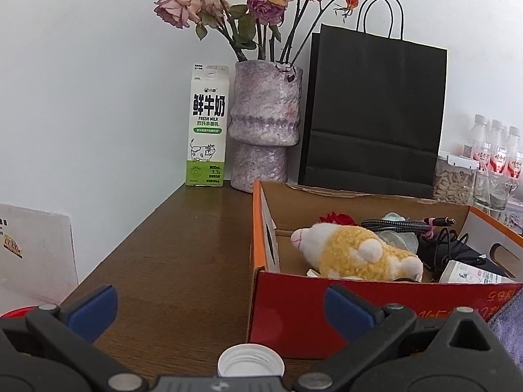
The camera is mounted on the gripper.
The milk carton at [208, 85], length end to end?
=> about 23.5 cm
camera to the white bottle cap at [242, 360] distance pls
=> about 19.2 cm
Determine the physical width of the milk carton at [208, 85].
=> about 7.1 cm
How far into the scene is the milk carton at [208, 85], counting from the camera?
=> about 57.8 cm
Roughly how far is the milk carton at [208, 85] from the black paper bag at [372, 128] in the actual scene?
=> about 31.4 cm
